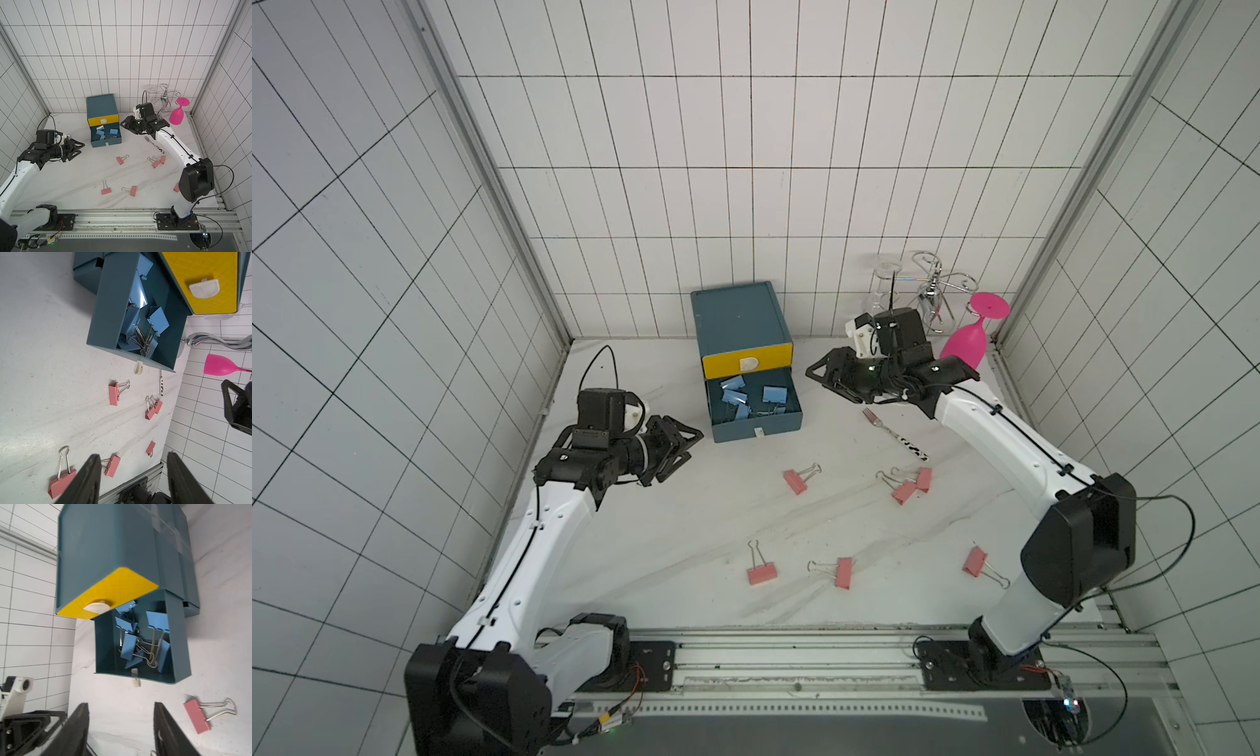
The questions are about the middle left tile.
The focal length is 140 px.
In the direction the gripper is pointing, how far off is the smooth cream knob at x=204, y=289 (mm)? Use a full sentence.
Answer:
Projected onto the approach axis, the distance from the fingertips to the smooth cream knob at x=204, y=289 comes to 160 mm.
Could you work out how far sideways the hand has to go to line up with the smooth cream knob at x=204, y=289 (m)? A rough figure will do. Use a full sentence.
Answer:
To be in line with the smooth cream knob at x=204, y=289, the fingertips should slide 0.10 m right.
